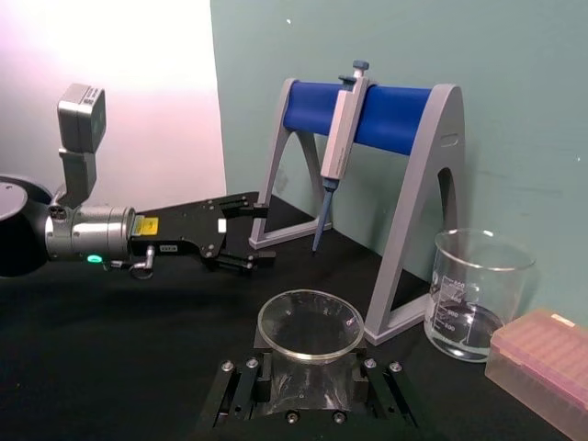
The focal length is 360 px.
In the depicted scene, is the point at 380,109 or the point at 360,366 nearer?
the point at 360,366

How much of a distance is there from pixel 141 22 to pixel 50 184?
475mm

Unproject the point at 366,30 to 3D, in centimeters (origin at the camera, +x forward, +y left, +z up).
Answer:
(52.4, -10.9, 27.7)

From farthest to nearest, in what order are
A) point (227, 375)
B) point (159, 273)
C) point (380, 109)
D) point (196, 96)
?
1. point (196, 96)
2. point (159, 273)
3. point (380, 109)
4. point (227, 375)

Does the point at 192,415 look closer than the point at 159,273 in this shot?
Yes

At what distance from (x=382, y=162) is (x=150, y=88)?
700mm

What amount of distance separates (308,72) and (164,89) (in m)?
0.489

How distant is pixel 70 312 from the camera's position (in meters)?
0.456

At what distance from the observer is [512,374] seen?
1.094 feet

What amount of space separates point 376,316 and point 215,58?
0.867 meters

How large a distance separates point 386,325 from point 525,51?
316 millimetres

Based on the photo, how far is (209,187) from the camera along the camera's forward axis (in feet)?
3.713

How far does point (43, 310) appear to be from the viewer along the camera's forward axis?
46.3cm

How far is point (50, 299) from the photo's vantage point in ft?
1.589

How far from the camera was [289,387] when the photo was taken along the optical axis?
0.491 ft

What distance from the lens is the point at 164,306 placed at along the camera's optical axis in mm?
469

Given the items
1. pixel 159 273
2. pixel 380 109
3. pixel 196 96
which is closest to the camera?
pixel 380 109

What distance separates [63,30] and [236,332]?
83.9cm

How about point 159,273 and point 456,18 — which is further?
point 159,273

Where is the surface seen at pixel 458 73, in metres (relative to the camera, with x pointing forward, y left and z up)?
(0.419, -0.195, 0.172)

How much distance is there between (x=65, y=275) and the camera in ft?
1.779

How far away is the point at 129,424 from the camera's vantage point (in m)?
0.312

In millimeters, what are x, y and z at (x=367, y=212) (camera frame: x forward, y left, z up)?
(610, -128, 14)
